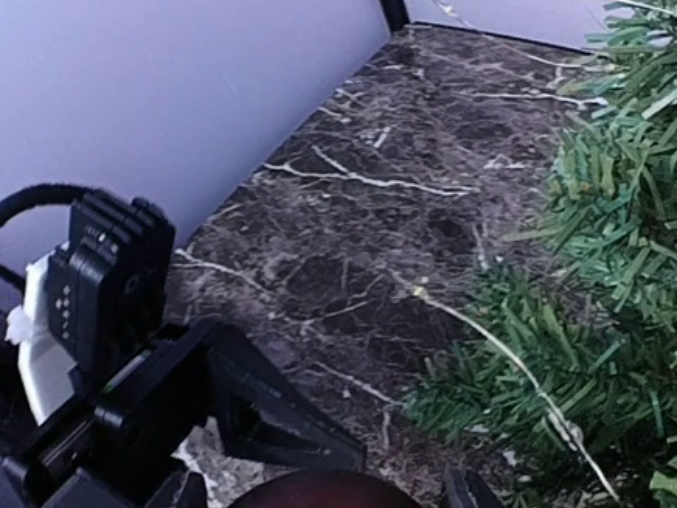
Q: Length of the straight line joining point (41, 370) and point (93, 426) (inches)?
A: 1.1 in
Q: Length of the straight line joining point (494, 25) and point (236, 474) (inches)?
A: 27.5 in
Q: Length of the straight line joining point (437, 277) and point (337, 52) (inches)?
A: 18.0 in
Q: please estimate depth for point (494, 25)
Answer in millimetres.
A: 735 mm
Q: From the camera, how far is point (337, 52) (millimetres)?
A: 795 mm
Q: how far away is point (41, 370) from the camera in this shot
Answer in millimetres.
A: 158 mm
